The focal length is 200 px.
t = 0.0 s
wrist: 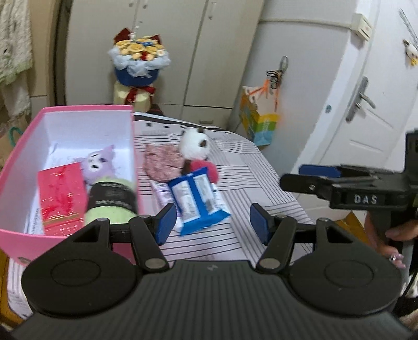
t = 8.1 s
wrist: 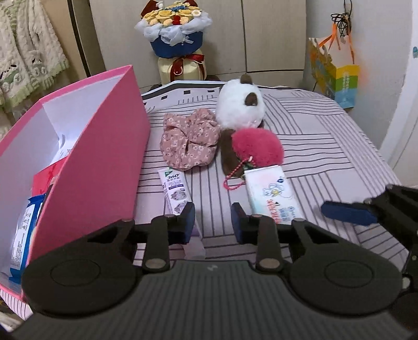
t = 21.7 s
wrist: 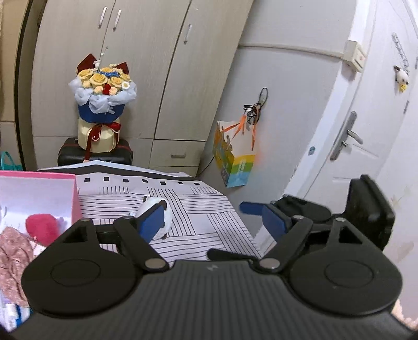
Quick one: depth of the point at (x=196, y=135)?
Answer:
117.2 centimetres
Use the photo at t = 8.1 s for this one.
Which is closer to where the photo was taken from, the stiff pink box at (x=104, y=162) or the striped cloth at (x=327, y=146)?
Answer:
the stiff pink box
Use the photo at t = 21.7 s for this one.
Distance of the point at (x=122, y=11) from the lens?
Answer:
60.2 centimetres
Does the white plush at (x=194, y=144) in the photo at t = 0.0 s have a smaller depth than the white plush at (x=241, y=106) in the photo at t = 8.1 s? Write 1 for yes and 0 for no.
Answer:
0
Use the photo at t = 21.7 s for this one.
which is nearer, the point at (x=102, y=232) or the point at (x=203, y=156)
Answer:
the point at (x=102, y=232)
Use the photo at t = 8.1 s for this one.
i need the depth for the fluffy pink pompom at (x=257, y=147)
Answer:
21.0 centimetres
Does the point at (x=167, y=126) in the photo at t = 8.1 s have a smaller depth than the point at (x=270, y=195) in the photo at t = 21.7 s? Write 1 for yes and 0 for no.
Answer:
1
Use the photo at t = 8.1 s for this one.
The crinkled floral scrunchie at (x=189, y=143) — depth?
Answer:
23.5 centimetres
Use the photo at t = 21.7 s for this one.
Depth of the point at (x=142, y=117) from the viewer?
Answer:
95.3 centimetres
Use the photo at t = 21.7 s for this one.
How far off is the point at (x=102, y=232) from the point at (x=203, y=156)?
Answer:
121.8 centimetres
